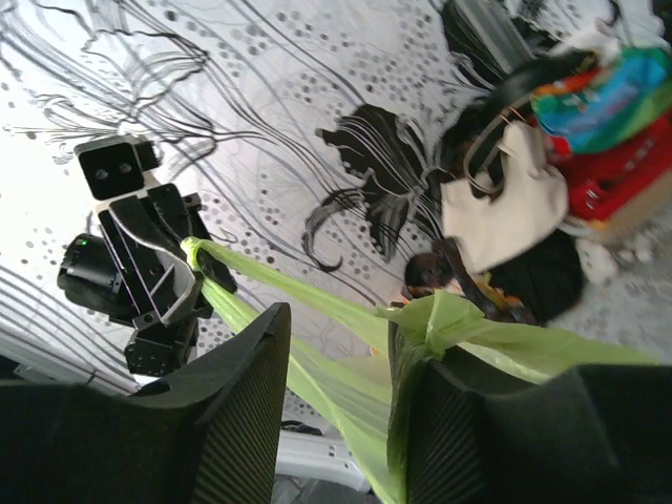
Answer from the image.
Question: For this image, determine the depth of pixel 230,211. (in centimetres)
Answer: About 78.3 cm

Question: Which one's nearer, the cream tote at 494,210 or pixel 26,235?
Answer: Pixel 26,235

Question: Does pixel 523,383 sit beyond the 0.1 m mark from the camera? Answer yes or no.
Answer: No

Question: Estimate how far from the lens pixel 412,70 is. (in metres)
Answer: About 0.828 m

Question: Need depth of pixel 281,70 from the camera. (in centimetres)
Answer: About 74.2 cm

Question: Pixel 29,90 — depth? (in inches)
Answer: About 24.6 in

